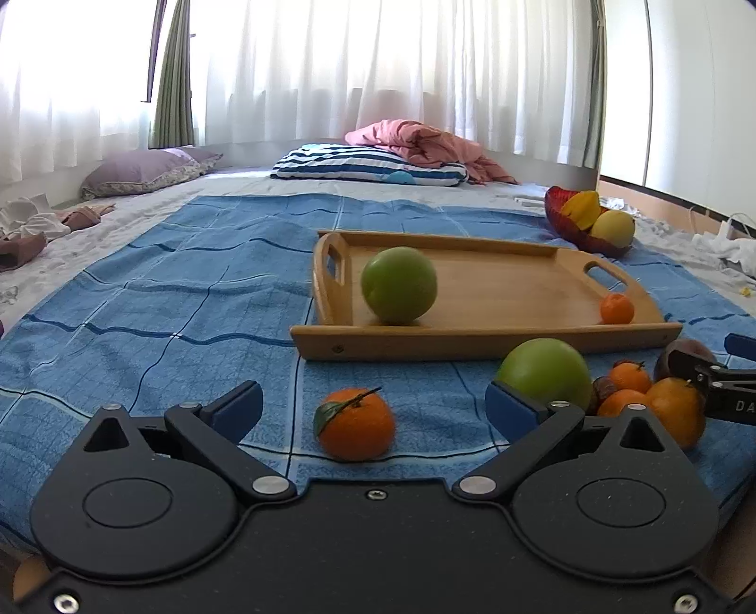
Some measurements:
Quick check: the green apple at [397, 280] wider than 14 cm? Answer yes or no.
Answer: No
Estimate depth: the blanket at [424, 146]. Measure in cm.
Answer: About 119.4 cm
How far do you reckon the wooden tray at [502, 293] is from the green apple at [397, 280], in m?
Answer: About 0.155 m
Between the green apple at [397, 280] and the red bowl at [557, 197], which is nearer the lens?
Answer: The green apple
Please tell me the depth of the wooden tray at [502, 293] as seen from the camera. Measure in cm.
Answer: About 35.8 cm
